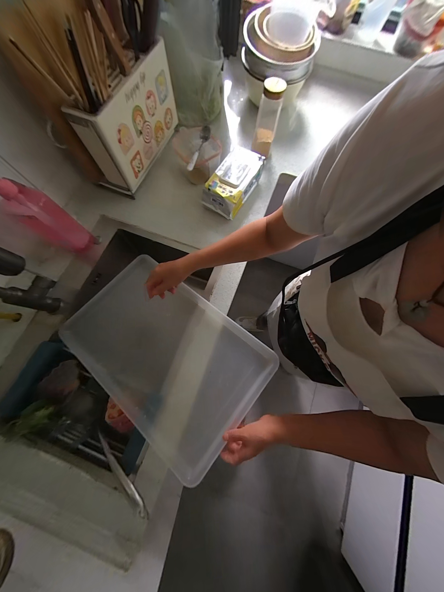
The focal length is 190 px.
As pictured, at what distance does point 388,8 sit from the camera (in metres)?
0.676

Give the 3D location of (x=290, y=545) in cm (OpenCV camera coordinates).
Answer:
(35.4, 128.6, 95.9)

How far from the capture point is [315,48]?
0.623 m

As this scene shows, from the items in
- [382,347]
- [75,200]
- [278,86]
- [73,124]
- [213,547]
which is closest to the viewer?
[382,347]

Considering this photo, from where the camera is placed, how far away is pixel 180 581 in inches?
39.10

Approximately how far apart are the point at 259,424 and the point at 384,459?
0.198m

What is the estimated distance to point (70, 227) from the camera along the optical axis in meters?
0.533

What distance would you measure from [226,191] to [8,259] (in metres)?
0.517

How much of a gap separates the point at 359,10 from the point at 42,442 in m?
1.815

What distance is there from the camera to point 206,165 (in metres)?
0.613

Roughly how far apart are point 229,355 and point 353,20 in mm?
1385

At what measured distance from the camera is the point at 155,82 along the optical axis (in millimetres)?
537

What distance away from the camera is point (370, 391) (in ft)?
0.803

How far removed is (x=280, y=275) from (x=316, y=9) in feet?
4.125

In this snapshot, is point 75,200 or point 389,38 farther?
point 389,38

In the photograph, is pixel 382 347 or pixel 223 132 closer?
pixel 382 347

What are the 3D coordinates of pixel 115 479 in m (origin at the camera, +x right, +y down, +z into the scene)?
(-0.256, 0.439, 0.446)

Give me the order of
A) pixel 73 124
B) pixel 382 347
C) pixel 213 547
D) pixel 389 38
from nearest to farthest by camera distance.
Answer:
1. pixel 382 347
2. pixel 73 124
3. pixel 389 38
4. pixel 213 547

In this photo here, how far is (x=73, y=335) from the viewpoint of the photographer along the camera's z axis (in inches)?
20.80

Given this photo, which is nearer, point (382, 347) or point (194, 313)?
point (382, 347)

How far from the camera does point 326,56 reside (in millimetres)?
768

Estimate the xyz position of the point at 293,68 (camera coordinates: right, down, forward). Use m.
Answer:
(0.243, -0.775, 0.634)

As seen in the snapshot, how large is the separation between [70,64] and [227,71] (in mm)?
806
